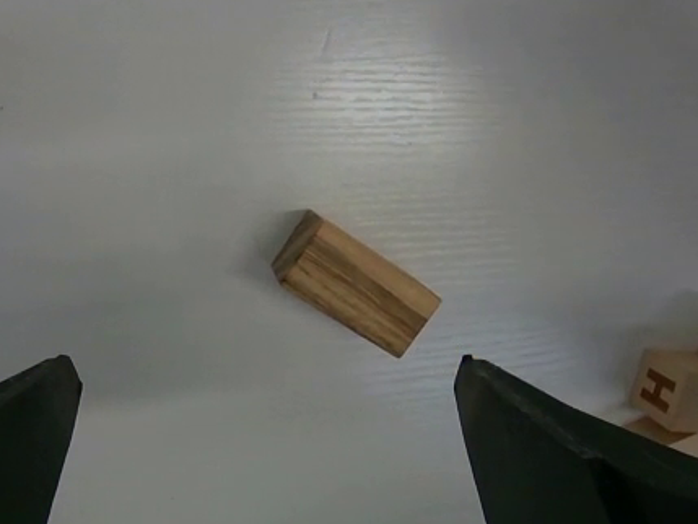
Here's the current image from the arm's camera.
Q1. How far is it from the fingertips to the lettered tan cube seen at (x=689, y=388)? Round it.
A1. about 23 cm

